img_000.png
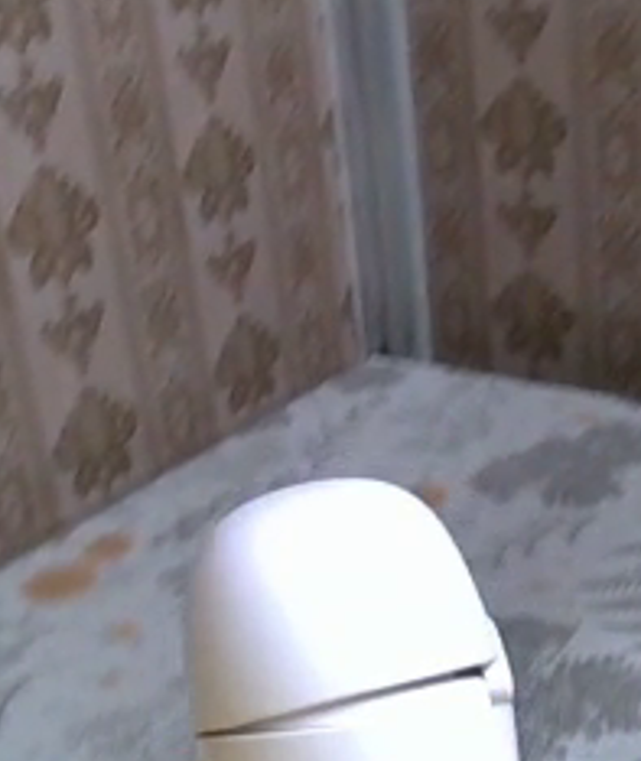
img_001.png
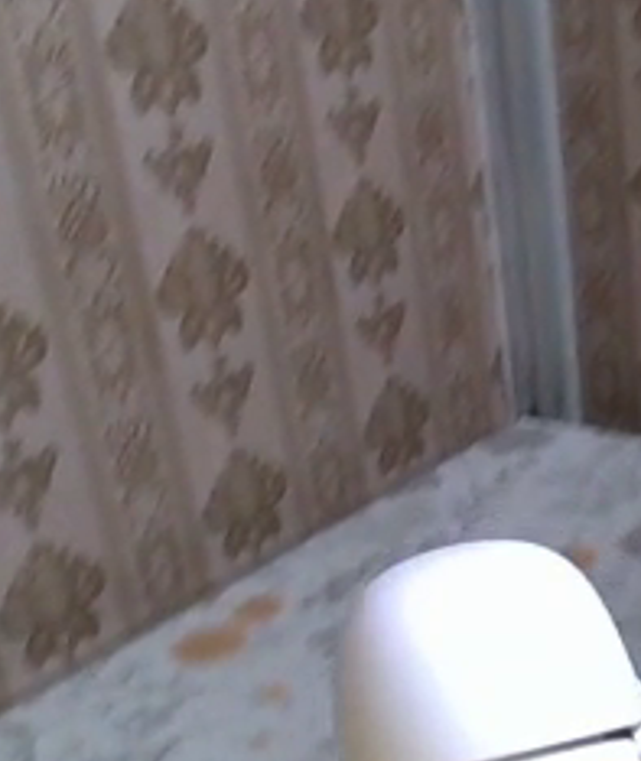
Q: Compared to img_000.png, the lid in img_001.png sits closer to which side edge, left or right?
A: right
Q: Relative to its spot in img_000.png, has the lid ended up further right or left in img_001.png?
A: right
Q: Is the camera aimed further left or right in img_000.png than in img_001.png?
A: right
